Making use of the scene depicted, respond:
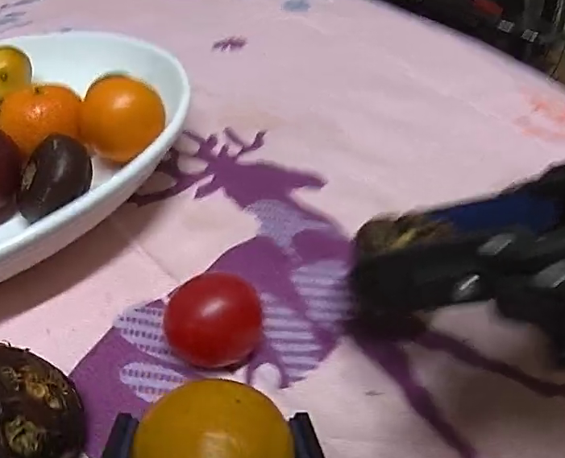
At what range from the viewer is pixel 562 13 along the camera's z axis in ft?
3.585

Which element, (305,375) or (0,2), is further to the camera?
(0,2)

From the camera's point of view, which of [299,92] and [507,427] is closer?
[507,427]

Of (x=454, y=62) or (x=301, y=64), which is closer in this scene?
(x=301, y=64)

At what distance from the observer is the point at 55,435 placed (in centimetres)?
11.1

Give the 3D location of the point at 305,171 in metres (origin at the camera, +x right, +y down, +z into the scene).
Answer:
(0.012, -0.029, 0.246)

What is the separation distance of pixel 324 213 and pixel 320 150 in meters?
0.053

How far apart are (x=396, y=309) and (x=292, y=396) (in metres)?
0.044

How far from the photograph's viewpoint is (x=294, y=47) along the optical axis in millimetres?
370

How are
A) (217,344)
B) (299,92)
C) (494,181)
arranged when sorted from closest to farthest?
(217,344), (494,181), (299,92)

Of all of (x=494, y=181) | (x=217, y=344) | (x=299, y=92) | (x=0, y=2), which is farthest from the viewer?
(x=0, y=2)

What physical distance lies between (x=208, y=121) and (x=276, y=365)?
0.534 feet

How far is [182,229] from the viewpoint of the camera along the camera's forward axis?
7.97 inches

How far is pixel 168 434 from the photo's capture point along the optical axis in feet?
0.301

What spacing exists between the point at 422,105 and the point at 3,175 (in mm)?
255

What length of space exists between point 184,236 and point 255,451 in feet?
0.392

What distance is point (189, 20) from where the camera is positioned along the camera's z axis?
415 mm

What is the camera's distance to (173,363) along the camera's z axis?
0.508 feet

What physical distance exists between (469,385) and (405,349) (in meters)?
0.027

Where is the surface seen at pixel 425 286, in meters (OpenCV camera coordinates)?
(0.038, 0.014, 0.126)

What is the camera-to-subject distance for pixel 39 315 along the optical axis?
0.159m

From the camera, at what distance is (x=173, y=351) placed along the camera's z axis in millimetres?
147

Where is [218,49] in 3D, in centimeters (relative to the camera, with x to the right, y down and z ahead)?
(-4.4, -13.8, 35.9)
